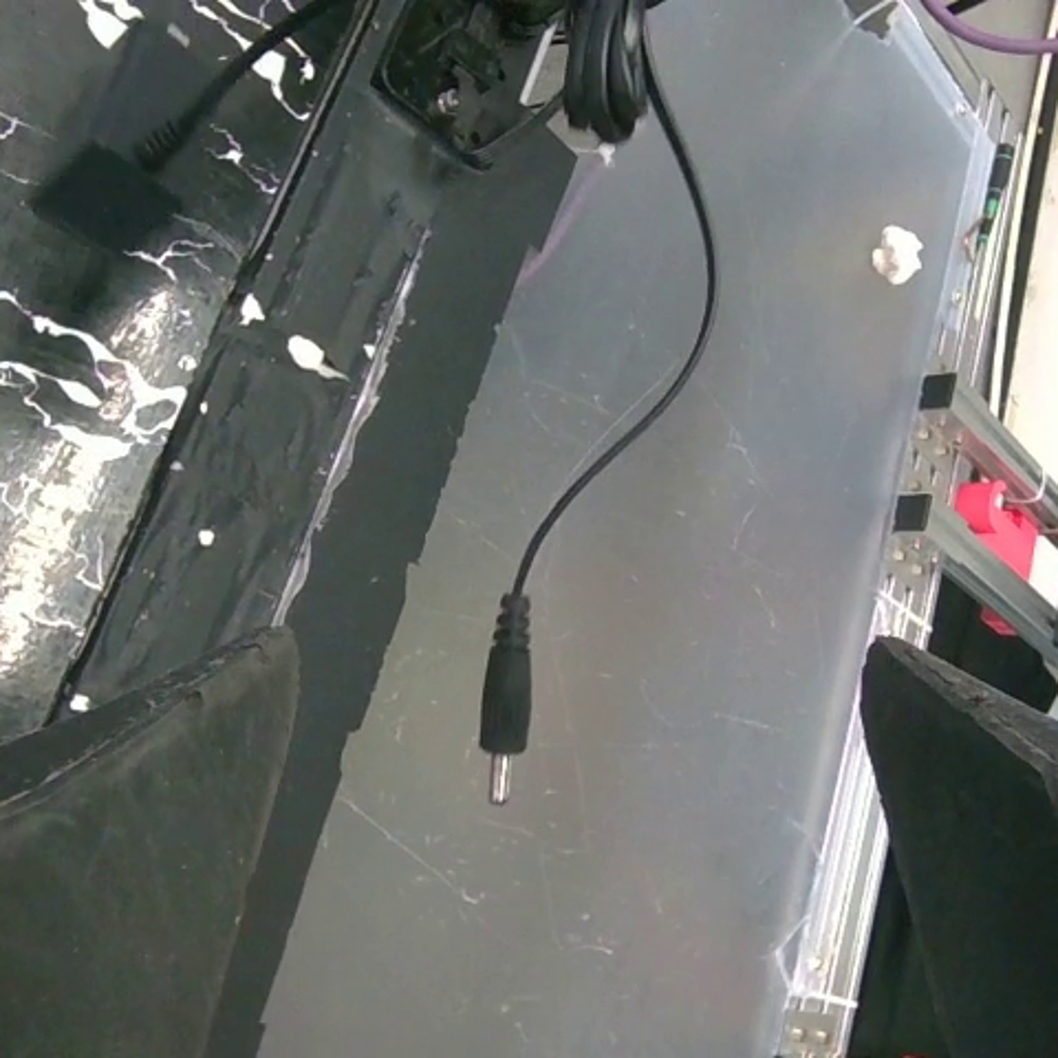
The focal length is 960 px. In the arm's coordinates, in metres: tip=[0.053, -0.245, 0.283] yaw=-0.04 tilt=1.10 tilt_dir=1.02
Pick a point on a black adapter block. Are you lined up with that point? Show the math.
Black adapter block: at (102, 199)
Going straight down, the gripper lands at: (62, 596)
Offset right in the image ≈ 0.012 m
Offset up in the image ≈ 0.149 m
Image right, in the arm's axes = (cos(yaw), sin(yaw)) = (cos(-0.04), sin(-0.04)) = (0.999, -0.040)
Image up, in the arm's axes = (-sin(yaw), cos(yaw)) = (0.040, 0.999)
Move = offset right × image right + offset up × image up = 0.012 × (0.999, -0.040) + 0.149 × (0.040, 0.999) = (0.018, 0.148) m
Target = tip + move = (0.053, -0.245) + (0.018, 0.148) = (0.071, -0.097) m
Length of the move = √(0.018² + 0.148²) = 0.149 m
Lined up (within 0.02 m)? 0.149 ≥ 0.02, so no
